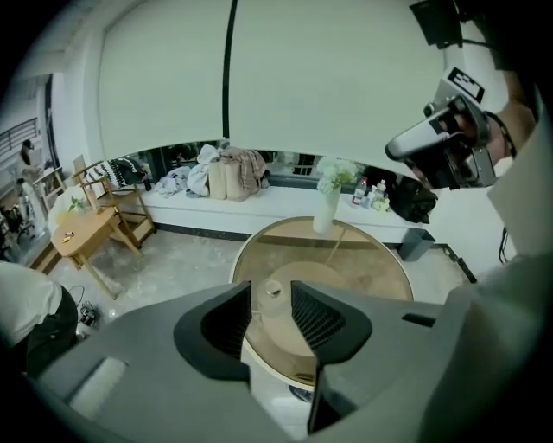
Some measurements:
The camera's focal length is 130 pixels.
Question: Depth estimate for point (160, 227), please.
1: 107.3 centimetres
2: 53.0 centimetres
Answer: 1

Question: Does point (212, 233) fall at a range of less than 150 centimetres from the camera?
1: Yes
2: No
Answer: 1

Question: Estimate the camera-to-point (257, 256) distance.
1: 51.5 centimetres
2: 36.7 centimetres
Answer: 1

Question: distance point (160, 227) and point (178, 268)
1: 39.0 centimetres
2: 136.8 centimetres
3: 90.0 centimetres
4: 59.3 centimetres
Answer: 4

